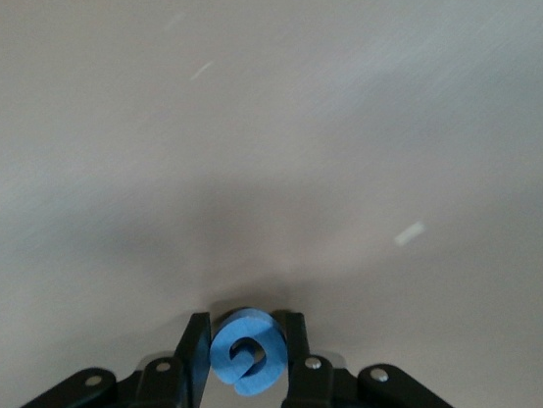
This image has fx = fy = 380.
At which pixel can you see the blue curled letter, and how far away, in inches? Answer None if you can't see it.
x=246, y=352, 5.8 in
the depth at the surface at x=161, y=38?
5.9 in from the camera.
